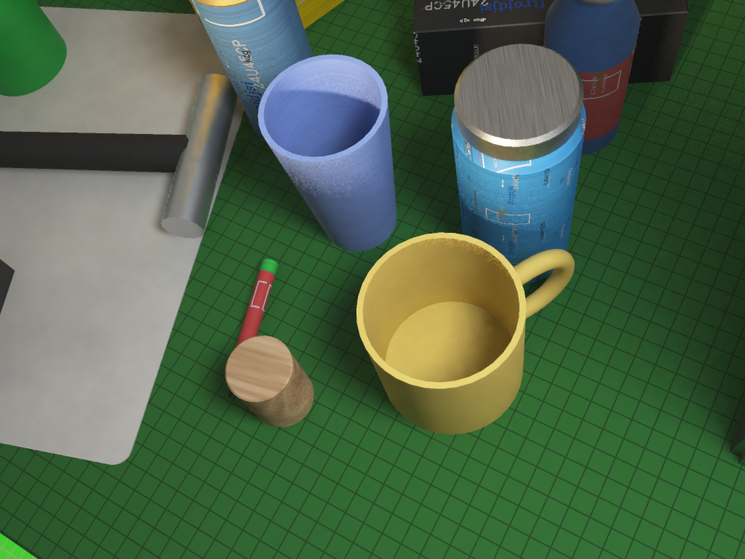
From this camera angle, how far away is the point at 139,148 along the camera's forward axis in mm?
508

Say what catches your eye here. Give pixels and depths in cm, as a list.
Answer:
- hammer (145, 154): 50.7 cm
- mug (452, 327): 44.5 cm

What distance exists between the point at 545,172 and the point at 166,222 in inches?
9.71

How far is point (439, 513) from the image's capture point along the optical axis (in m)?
0.406

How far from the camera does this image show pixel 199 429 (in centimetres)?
44.6

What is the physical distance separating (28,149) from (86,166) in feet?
0.133

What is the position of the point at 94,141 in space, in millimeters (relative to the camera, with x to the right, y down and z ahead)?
(-182, -90, 515)

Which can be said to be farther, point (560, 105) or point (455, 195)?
point (455, 195)

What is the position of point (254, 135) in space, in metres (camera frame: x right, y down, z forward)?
(-0.080, -0.098, 0.531)

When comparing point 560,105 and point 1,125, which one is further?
point 1,125

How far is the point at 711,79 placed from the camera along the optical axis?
0.493 meters

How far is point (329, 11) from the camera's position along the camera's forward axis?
22.38 inches

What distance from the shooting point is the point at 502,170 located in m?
0.346

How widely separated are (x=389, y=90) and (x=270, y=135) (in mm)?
160

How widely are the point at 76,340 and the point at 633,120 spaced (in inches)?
14.58

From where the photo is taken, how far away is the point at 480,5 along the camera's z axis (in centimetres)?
46.9

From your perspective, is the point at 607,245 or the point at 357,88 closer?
the point at 357,88

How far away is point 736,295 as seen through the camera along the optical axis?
16.98 inches
